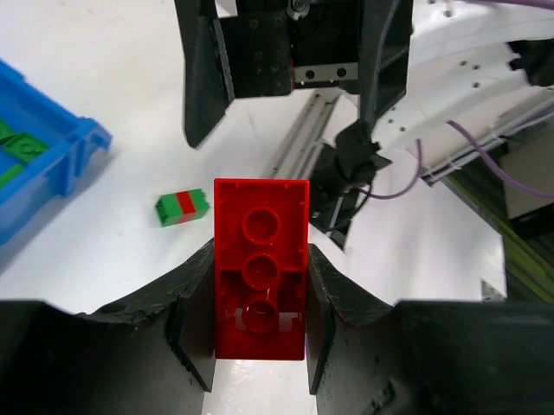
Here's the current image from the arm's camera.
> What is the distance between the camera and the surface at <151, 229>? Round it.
0.43 m or so.
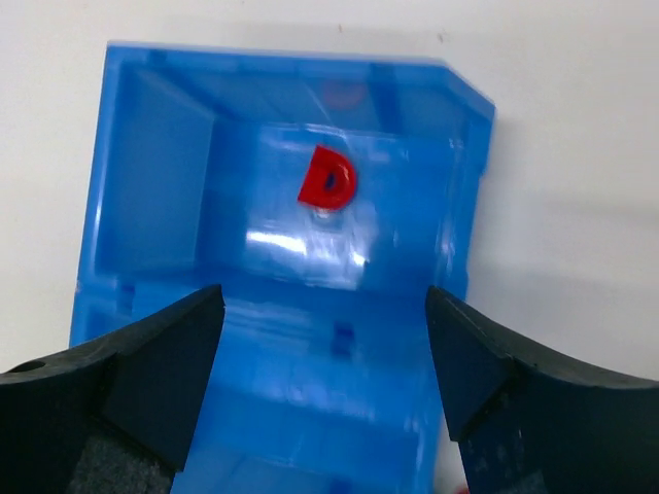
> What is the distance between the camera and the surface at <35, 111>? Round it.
0.38 m or so.
